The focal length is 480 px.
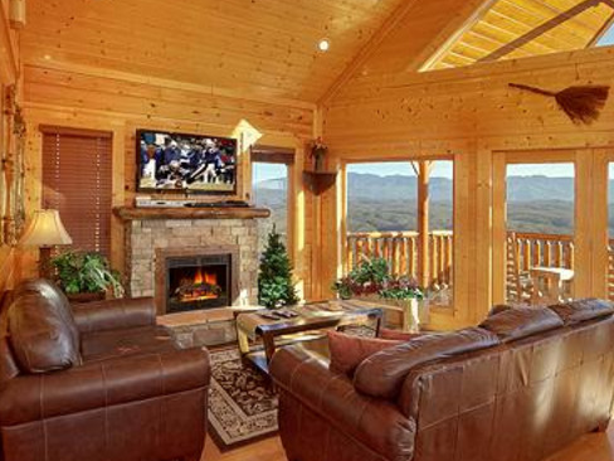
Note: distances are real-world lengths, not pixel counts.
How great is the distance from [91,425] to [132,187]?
3.49 meters

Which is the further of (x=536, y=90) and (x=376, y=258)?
(x=376, y=258)

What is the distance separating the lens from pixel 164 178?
5614mm

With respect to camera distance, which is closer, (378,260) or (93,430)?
(93,430)

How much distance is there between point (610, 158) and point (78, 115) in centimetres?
549

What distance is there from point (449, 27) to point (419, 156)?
1.57 meters

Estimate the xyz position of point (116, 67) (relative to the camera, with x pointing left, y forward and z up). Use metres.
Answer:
(2.11, 5.29, 1.82)

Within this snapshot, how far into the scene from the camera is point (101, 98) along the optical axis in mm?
5264

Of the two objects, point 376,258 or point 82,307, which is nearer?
point 82,307

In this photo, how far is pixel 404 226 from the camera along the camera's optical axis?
256 inches

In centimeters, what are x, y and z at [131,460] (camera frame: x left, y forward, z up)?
(91, 258, -118)

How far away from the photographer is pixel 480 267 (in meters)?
5.44

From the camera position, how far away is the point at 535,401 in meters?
2.45

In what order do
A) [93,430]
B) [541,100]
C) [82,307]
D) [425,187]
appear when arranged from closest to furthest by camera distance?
[93,430] → [82,307] → [541,100] → [425,187]

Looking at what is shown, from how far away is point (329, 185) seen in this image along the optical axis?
6.71 meters

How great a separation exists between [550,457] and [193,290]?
4094 millimetres

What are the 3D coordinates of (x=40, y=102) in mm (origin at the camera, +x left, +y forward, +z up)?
(2726, 4932, 1322)

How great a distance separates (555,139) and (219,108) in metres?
3.93

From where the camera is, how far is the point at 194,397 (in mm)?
2689

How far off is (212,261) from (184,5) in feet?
9.40

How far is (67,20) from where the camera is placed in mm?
4638

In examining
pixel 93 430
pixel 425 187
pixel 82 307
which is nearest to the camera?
pixel 93 430

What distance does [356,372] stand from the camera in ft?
7.18
